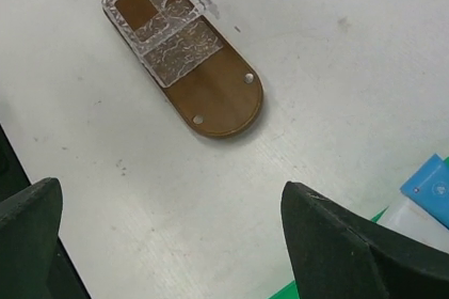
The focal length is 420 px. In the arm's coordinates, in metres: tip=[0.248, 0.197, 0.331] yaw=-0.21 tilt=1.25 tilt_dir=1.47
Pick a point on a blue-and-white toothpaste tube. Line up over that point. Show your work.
Blue-and-white toothpaste tube: at (437, 188)
Going straight down, the gripper lands at: (271, 263)
Error right in the picture ≈ 0.156 m
Error up in the picture ≈ 0.055 m
Picture right, in the arm's axes = (cos(yaw), sin(yaw)) = (cos(-0.21), sin(-0.21)) = (0.978, -0.208)
Picture up, in the arm's axes = (-sin(yaw), cos(yaw)) = (0.208, 0.978)
Move = error right · picture right + error up · picture up = 0.156 · (0.978, -0.208) + 0.055 · (0.208, 0.978) = (0.164, 0.021) m
Target = tip + move = (0.248, 0.197) + (0.164, 0.021) = (0.412, 0.218) m
Distance to move = √(0.164² + 0.021²) = 0.165 m
Lined up to begin with (within 0.02 m)? 0.165 ≥ 0.02, so no
